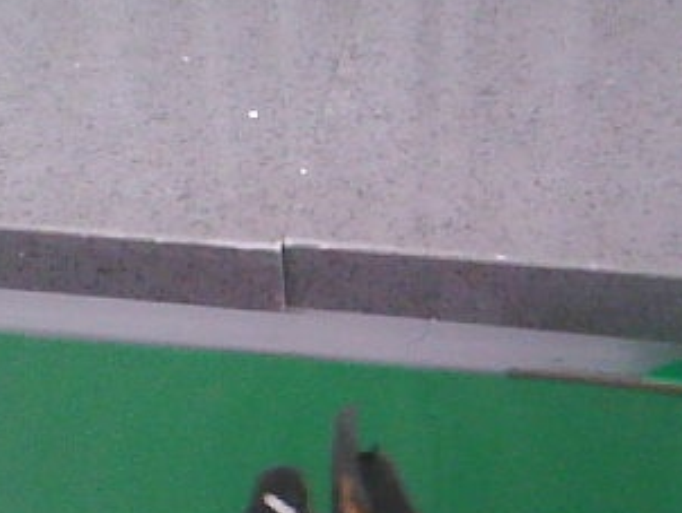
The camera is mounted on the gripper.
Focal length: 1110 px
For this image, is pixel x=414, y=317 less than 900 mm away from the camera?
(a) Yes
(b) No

(a)

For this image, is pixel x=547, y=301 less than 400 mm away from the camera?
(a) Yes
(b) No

(b)

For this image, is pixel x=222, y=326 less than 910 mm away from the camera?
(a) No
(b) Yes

(b)

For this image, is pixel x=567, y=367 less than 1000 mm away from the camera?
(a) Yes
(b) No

(a)

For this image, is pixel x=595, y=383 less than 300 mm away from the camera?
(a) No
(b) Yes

(a)

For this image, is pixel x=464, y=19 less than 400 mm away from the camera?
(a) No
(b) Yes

(a)

